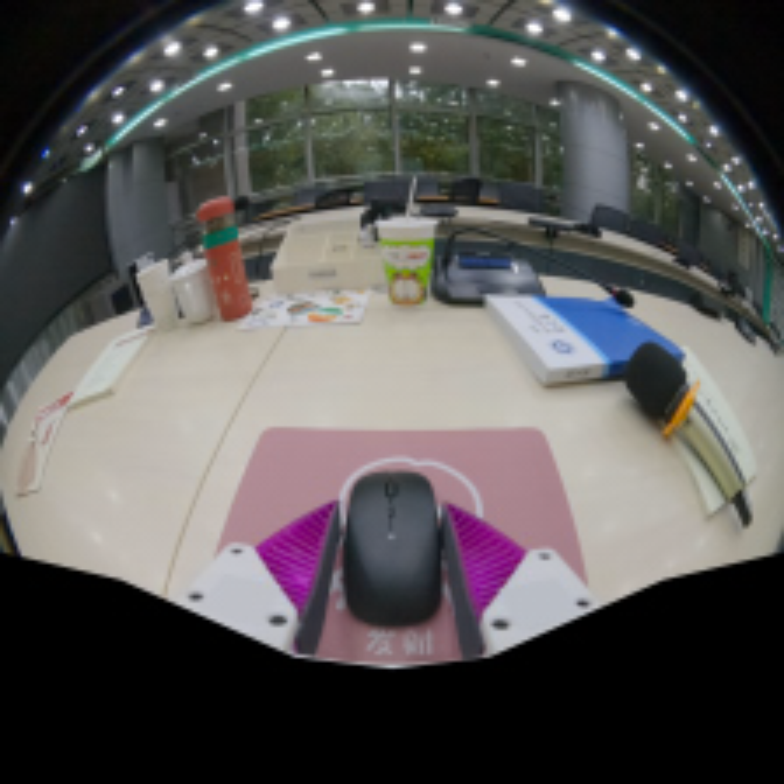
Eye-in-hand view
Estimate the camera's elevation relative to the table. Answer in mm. 198 mm
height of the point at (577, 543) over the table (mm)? 0 mm
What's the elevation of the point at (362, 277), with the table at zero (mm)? 22 mm
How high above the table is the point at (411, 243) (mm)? 108 mm
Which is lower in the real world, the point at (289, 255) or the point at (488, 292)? the point at (488, 292)
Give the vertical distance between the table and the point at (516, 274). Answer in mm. 40 mm
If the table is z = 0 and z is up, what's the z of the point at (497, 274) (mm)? 40 mm
